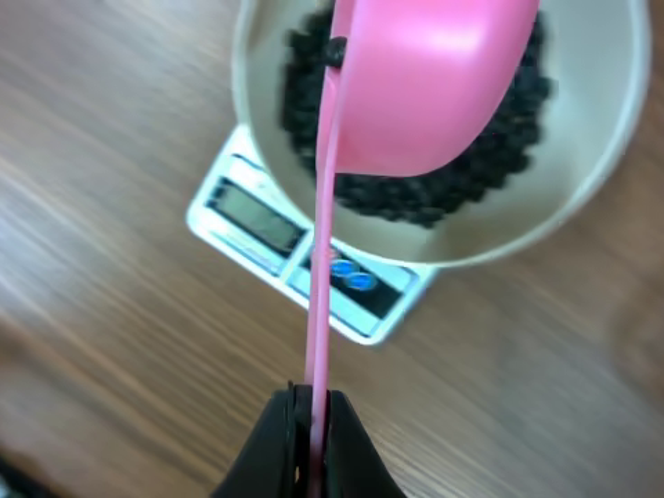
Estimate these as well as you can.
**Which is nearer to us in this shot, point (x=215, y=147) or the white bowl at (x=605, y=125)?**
The white bowl at (x=605, y=125)

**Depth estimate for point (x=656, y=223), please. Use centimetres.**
29.4 cm

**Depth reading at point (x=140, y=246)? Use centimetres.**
31.6 cm

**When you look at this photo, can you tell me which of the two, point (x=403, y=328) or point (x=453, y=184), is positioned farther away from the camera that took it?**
Point (x=403, y=328)

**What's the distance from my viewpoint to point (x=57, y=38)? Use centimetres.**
29.5 cm

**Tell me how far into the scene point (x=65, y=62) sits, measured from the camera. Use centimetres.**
29.7 cm

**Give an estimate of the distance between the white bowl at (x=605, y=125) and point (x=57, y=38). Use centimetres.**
33.3 cm

